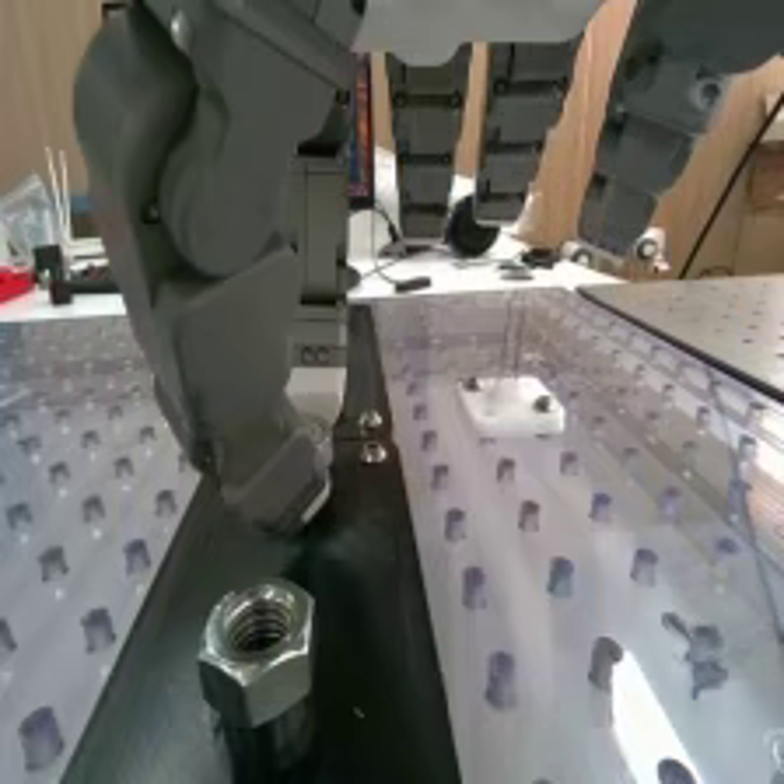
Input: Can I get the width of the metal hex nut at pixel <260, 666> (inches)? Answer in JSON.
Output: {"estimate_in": 0.7}
